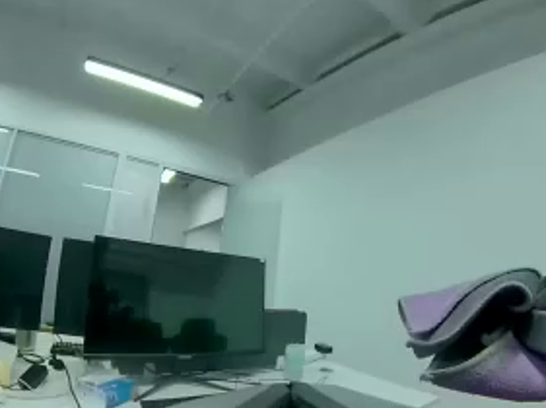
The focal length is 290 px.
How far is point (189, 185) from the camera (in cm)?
383.0
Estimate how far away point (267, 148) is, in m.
4.000
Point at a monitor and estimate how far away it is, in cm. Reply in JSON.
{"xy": [158, 298], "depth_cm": 91.0}
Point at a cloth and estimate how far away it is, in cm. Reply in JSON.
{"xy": [494, 360], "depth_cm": 16.4}
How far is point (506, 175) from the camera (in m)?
1.561
